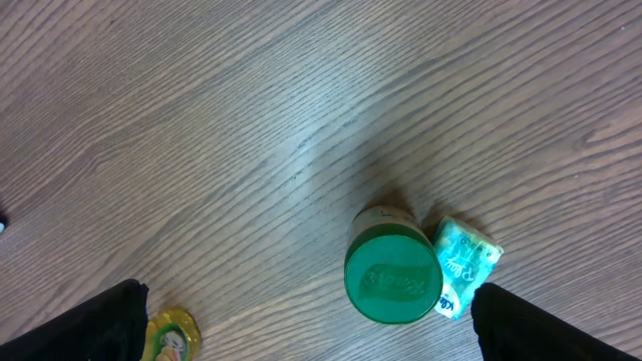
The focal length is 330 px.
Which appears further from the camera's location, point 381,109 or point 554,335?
point 381,109

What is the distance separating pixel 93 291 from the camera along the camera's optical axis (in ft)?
1.136

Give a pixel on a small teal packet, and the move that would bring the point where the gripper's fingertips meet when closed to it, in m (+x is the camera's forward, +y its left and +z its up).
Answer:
[463,265], offset (0.171, -0.120, -0.035)

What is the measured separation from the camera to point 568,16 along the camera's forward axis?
9.88 inches

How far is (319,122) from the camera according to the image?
0.944 feet

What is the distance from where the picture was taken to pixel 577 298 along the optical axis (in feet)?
0.932

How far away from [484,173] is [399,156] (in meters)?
0.073

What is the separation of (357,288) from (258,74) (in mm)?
196

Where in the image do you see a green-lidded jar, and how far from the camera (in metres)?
[391, 278], 0.215 metres

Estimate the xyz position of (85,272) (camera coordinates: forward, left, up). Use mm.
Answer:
(343, 248, -99)

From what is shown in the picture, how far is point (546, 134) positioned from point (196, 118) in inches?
11.98

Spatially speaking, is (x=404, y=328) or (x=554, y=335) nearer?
(x=554, y=335)

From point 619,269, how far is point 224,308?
36.1 centimetres

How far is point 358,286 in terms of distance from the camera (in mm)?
219

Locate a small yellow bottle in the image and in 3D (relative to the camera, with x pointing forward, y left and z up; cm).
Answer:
(166, 339), at (30.8, 14.5, -15.3)

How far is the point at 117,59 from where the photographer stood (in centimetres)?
30.1

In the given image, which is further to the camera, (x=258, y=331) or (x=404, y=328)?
(x=258, y=331)

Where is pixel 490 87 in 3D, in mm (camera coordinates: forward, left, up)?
(266, -141, 76)

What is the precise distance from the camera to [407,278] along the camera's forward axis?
0.701 feet

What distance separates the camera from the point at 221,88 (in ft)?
0.963
